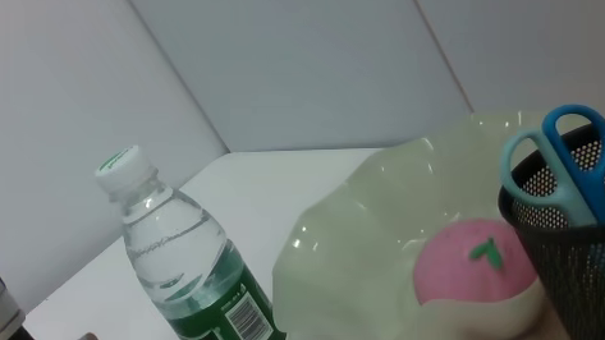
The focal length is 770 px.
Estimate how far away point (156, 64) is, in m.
0.941
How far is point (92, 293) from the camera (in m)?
0.814
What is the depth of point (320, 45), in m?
0.705
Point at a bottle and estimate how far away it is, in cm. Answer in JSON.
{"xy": [197, 284], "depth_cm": 44.4}
